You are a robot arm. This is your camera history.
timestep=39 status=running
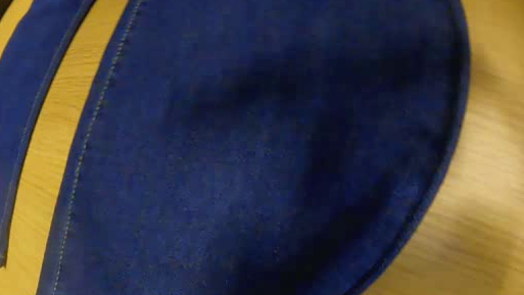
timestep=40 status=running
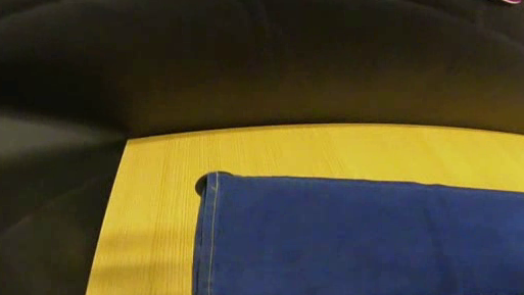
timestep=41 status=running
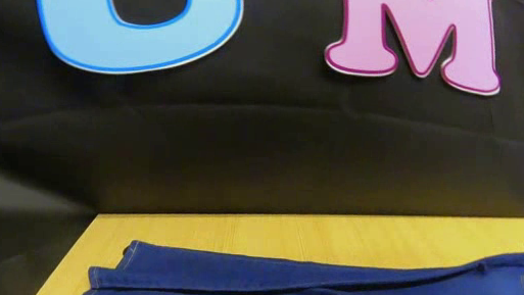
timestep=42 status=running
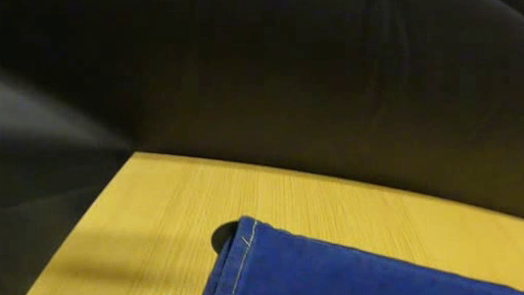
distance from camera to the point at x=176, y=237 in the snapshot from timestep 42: 23.4 centimetres
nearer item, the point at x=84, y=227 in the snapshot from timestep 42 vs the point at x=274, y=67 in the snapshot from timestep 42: the point at x=84, y=227 in the snapshot from timestep 42
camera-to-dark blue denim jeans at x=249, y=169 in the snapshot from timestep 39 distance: 12.7 centimetres
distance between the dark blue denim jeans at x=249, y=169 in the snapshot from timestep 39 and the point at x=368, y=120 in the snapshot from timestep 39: 5.0 centimetres
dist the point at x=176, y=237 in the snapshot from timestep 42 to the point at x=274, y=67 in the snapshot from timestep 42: 17.5 centimetres
